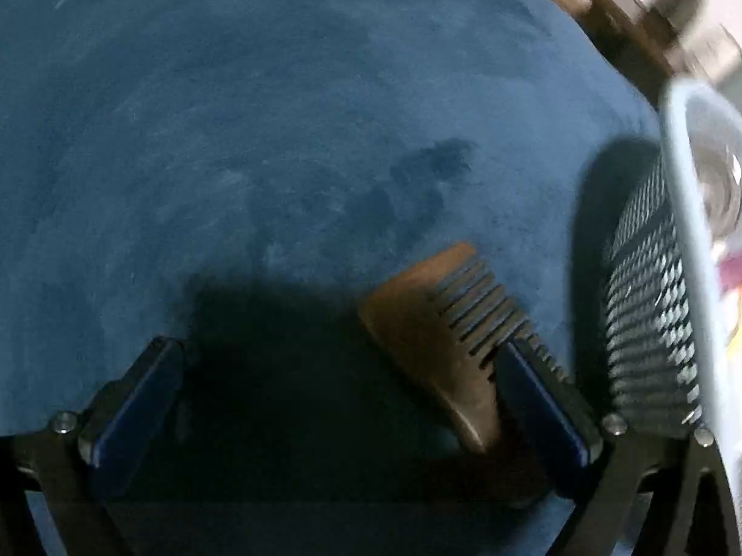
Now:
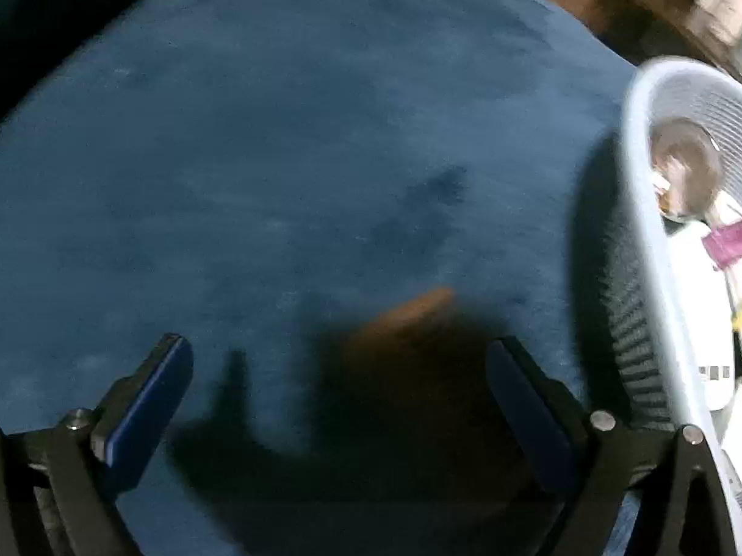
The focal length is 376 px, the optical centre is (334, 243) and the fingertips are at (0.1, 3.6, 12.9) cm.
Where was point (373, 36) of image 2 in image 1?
out of view
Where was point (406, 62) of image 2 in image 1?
[405, 23]
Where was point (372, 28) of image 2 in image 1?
out of view
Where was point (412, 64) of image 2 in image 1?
[412, 26]
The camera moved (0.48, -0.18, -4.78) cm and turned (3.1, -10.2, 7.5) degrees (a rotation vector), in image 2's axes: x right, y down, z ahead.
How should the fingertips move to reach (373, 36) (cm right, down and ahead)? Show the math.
Same point in image 1: out of view, so can't triangulate
Depth by eye: about 25.9 cm
Right of the camera: about 3.0 cm
Down from the camera: about -16.1 cm
From the fingertips = (right, down, depth) - fingertips = (3.0, -16.1, 25.9) - (0.1, 3.6, 12.9) = (2.9, -19.7, 13.0) cm
Would closing now pinch that exact spot? no
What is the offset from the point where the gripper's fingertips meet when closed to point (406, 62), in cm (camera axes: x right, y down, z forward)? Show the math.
Same point in image 1: (405, 23)
Lens distortion: too large to triangulate
Depth by eye: about 24.1 cm
Right of the camera: about 5.1 cm
Down from the camera: about -12.8 cm
From the fingertips = (right, down, depth) - fingertips = (5.1, -12.8, 24.1) - (0.1, 3.6, 12.9) = (5.0, -16.4, 11.2) cm
Would closing now pinch that exact spot? no
